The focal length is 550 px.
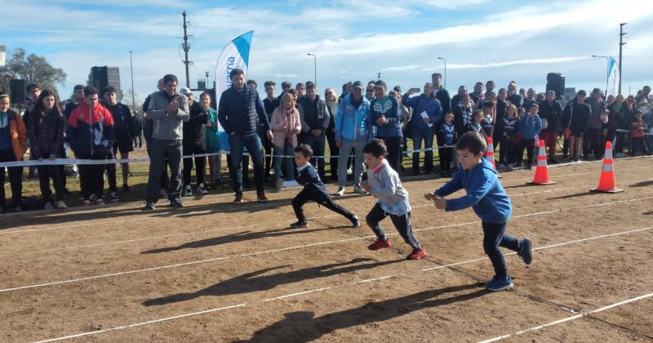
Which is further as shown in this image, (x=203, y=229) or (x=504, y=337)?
(x=203, y=229)

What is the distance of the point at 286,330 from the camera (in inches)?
176

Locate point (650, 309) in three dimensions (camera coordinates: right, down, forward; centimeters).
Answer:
(285, 121, 483)

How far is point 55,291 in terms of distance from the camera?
5.55 m

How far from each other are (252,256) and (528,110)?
12.3m

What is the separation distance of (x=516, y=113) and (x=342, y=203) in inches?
306

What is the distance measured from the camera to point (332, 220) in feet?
29.0

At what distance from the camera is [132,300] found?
5.22 metres

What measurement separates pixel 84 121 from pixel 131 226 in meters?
2.83

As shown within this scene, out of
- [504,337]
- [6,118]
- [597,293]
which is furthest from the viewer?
[6,118]

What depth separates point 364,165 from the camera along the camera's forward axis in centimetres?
1205

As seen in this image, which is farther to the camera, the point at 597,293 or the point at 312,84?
the point at 312,84

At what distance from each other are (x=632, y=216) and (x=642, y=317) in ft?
15.5

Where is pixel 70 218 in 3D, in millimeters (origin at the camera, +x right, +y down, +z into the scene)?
(-4311, 791, 9273)

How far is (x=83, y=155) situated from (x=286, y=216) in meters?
4.24

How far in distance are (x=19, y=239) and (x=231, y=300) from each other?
14.2 ft

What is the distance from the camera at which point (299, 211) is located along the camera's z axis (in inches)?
322

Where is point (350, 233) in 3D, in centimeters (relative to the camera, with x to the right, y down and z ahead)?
(34, 89, 785)

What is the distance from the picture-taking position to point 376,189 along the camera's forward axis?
20.7 ft

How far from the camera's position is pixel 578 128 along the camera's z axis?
17578 millimetres

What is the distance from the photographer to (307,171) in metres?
8.09

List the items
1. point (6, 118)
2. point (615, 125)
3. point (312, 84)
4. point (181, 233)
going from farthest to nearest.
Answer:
point (615, 125)
point (312, 84)
point (6, 118)
point (181, 233)
